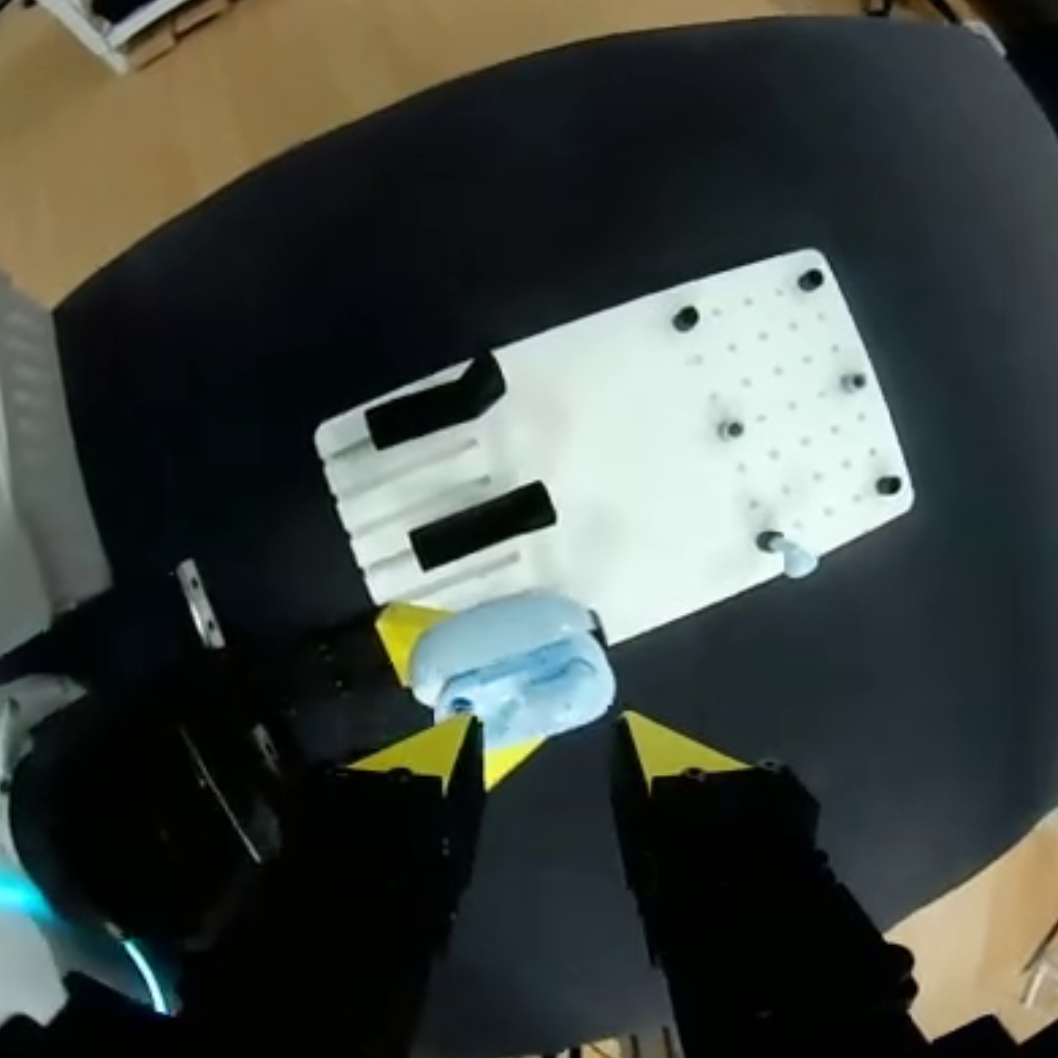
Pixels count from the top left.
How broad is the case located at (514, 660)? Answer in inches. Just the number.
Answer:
2.0
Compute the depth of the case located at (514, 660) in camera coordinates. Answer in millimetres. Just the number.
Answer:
144
